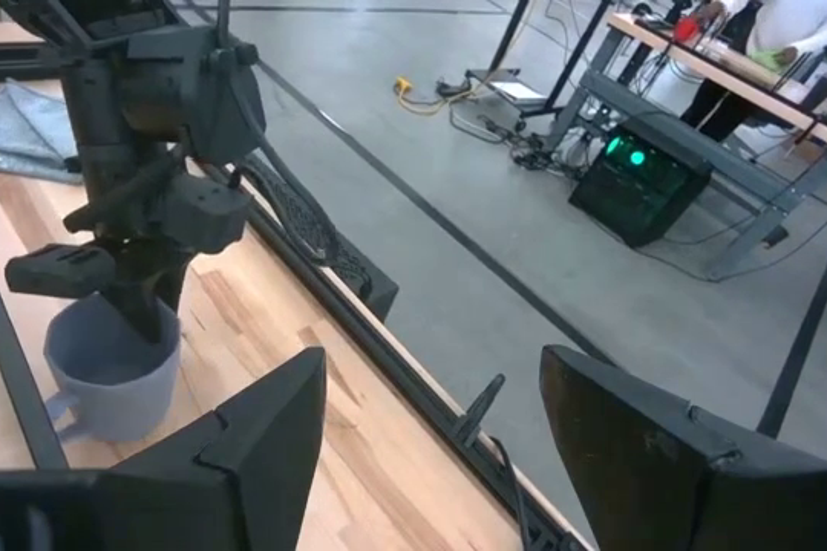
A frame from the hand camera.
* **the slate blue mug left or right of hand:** left
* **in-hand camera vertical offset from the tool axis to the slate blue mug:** down 0.16 m
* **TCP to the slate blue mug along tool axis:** 0.26 m
